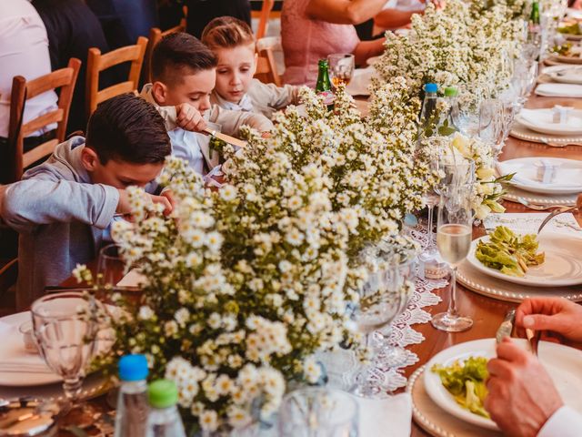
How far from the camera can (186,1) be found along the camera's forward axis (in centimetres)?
448

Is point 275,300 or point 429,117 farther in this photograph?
point 429,117

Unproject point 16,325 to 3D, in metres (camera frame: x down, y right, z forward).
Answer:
(0.19, -0.50, 1.43)

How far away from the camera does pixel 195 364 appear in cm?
104

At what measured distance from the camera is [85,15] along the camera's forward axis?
3836mm

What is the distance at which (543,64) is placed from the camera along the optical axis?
412cm

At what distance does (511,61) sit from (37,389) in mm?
2168

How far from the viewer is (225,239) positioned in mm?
1116

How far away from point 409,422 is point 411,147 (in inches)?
28.1

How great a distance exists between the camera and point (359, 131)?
153 cm

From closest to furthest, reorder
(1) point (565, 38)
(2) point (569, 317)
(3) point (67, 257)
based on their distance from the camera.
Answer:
1. (2) point (569, 317)
2. (3) point (67, 257)
3. (1) point (565, 38)

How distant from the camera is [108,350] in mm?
1055

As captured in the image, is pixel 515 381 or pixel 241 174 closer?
pixel 515 381

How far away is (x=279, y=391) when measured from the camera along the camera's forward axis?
0.91m

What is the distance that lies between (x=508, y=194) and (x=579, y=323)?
2.78 ft

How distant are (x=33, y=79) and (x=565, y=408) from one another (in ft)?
8.35

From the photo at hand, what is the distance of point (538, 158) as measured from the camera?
2459mm

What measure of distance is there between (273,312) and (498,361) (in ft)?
1.24

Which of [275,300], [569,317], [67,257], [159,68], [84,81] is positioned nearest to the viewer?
[275,300]

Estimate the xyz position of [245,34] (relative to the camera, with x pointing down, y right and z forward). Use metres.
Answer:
(-0.74, -0.18, 3.18)

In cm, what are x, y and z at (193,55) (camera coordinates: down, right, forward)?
(-55, -33, 265)

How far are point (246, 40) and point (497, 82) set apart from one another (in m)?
1.07

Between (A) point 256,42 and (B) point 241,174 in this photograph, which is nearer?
(B) point 241,174
